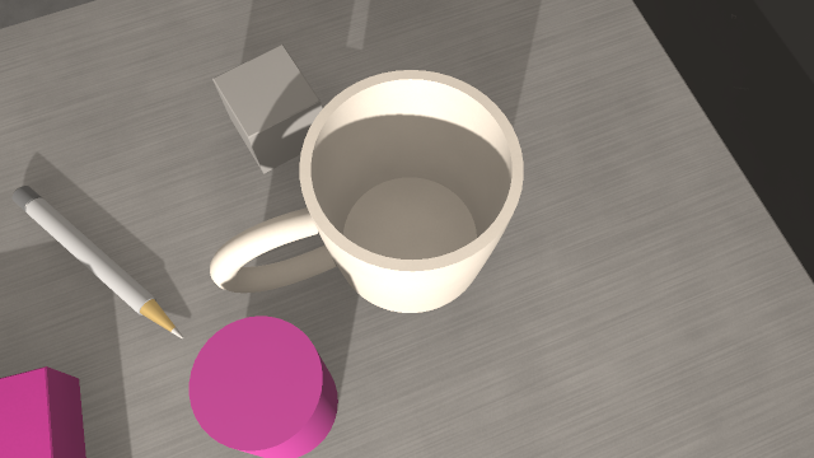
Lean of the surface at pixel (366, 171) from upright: 5°
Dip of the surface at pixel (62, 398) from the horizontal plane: 90°
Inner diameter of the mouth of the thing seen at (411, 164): 6.8cm
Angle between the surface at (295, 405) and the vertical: 90°
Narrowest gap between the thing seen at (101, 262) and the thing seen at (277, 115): 7.1cm
